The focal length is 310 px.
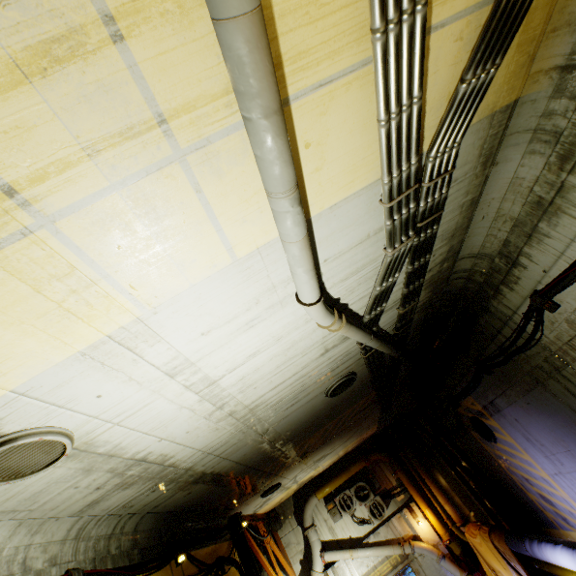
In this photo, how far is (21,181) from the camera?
165 centimetres

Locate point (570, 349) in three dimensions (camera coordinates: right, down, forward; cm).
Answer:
(457, 100, 493)

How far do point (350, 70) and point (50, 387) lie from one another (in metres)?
3.46

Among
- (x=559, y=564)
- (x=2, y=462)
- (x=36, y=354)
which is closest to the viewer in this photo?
(x=36, y=354)

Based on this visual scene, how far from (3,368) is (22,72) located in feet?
6.68

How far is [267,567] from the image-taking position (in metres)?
11.1

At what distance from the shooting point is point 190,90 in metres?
1.76

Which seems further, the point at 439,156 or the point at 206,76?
the point at 439,156

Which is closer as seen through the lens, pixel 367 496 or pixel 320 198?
pixel 320 198

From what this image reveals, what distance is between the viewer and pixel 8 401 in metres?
2.54

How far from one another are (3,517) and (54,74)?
4792 mm

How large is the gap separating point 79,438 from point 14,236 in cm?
256

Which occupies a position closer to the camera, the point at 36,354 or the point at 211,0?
the point at 211,0

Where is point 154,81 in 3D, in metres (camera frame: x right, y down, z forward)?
(-0.70, -1.08, 1.65)

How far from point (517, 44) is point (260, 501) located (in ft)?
46.5

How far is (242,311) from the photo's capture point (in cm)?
334

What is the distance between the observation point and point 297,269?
2943mm

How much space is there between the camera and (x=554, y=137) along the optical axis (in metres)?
3.60

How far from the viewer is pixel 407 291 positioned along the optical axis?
5.05 meters

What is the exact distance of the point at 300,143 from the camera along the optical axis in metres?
2.35

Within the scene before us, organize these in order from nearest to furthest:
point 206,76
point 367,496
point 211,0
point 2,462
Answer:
point 211,0, point 206,76, point 2,462, point 367,496

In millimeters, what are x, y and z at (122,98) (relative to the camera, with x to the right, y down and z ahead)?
(-858, -984, 1631)

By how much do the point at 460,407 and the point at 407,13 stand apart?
10466mm
